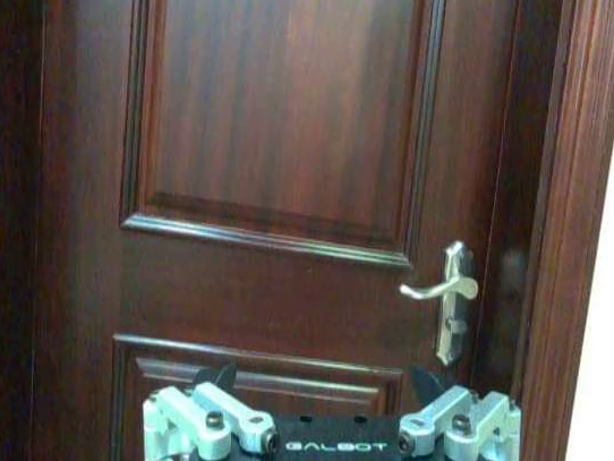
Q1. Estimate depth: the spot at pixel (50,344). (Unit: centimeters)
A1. Close to 52.4 centimeters.

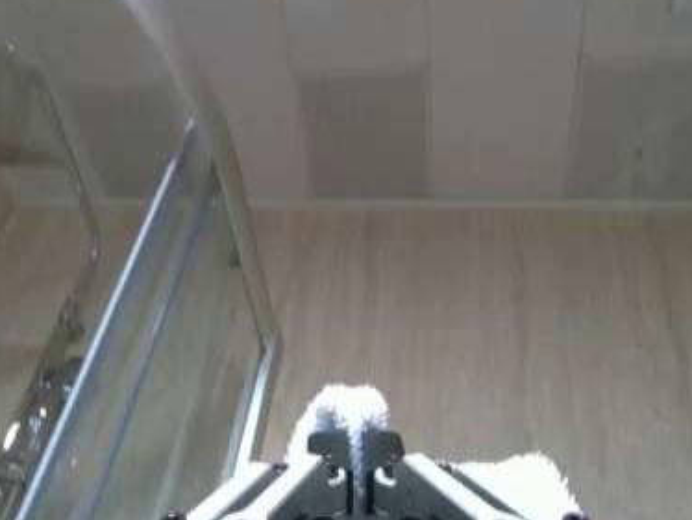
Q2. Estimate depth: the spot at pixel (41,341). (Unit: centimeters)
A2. Close to 136.9 centimeters.

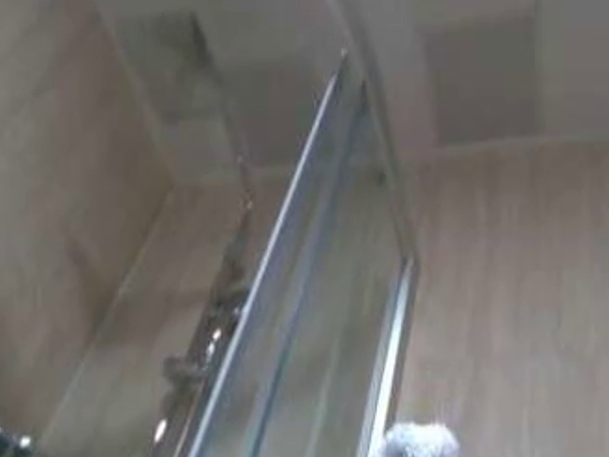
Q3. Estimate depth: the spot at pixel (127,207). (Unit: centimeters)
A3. Close to 184.2 centimeters.

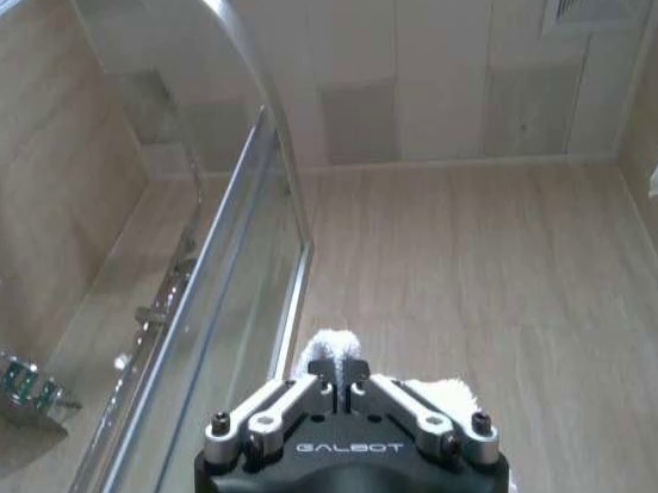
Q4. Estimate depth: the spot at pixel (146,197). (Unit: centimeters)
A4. Close to 173.2 centimeters.

